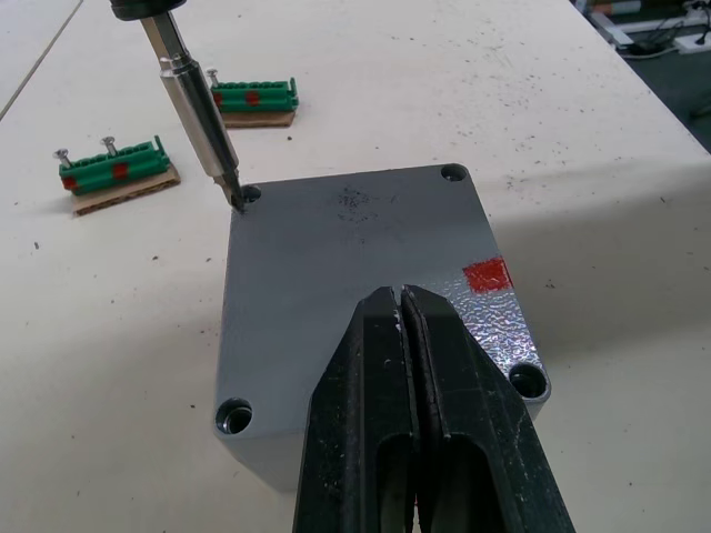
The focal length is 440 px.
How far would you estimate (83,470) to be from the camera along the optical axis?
13.7 cm

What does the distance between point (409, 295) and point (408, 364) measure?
2.4 cm

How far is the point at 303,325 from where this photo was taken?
0.10m

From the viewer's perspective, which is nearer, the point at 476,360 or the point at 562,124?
the point at 476,360

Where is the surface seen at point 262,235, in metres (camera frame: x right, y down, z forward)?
(-0.025, -0.008, 0.120)

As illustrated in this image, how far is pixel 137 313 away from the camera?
0.17 metres

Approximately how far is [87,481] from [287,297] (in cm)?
9.3

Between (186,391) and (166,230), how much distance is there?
0.266 ft

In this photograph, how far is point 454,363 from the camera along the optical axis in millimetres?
68

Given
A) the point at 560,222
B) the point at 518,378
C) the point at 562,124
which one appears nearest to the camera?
the point at 518,378

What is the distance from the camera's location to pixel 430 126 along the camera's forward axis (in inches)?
9.48

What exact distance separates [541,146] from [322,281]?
6.71 inches

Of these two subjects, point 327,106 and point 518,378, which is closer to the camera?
point 518,378

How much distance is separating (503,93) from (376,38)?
104 millimetres

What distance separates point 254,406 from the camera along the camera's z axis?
9.1cm

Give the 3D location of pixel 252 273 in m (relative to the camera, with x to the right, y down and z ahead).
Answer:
(-0.026, 0.002, 0.113)

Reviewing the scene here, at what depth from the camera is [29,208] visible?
211mm

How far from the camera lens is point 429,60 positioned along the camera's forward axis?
0.28 metres

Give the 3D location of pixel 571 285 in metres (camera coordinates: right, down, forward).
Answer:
(0.085, 0.009, 0.172)

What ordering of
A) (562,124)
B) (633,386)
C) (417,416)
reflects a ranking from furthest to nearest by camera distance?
1. (562,124)
2. (633,386)
3. (417,416)

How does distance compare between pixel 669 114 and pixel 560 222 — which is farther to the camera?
pixel 669 114

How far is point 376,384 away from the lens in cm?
6.5
